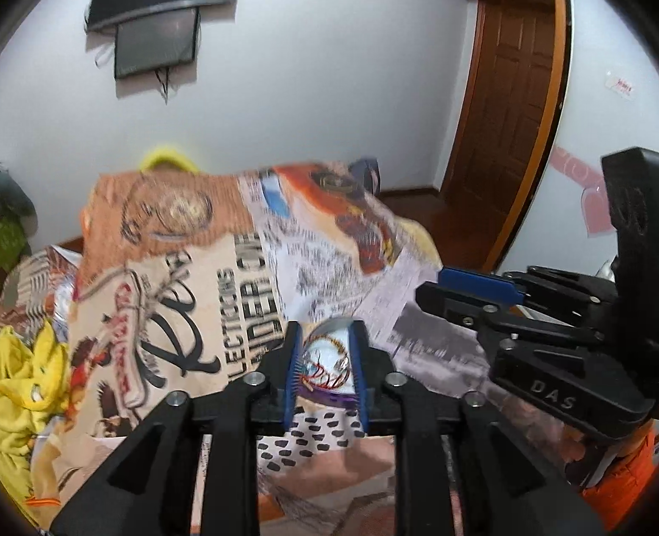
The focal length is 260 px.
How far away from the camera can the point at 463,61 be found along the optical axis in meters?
1.357

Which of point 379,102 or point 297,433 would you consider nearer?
point 297,433

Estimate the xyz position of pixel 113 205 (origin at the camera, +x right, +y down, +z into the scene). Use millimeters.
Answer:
(-480, -137, 419)

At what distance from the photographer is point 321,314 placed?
13.02 inches

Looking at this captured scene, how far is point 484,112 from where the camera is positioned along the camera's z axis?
1.434m

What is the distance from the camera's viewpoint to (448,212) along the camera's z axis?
6.458 ft

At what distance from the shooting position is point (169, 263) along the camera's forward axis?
1.294ft

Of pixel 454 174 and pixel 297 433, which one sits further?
pixel 454 174

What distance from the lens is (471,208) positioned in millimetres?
1823

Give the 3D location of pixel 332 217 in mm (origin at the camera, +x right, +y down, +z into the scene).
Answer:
(8, -120, 610)

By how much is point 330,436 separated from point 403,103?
187.4 centimetres

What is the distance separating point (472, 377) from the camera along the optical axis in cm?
24.7

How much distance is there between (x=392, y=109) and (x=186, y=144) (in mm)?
1291

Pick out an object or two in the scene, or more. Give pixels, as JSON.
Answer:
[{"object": "bangle", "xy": [331, 345]}]

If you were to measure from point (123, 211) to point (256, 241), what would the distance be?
0.339 meters

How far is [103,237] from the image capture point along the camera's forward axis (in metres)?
0.387

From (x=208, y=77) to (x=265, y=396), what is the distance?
1367 millimetres

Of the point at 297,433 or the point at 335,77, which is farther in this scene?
the point at 335,77
